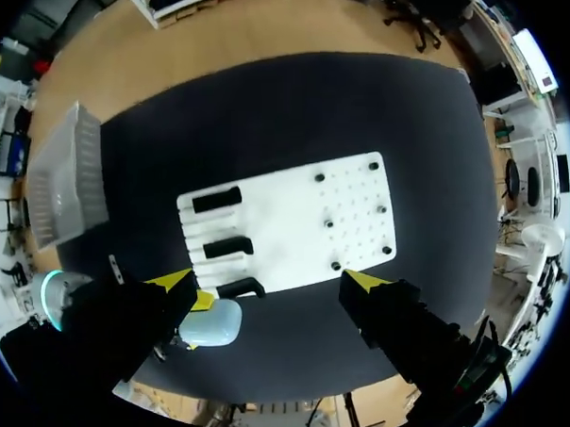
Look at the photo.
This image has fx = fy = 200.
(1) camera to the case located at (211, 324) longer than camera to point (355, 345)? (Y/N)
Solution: N
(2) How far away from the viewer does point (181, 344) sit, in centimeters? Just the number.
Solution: 14.1
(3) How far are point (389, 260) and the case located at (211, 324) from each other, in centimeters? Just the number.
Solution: 25.9
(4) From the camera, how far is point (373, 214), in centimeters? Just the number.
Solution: 26.0
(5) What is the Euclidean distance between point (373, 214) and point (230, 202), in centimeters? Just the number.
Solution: 19.0
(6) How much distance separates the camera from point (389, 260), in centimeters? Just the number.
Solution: 27.1
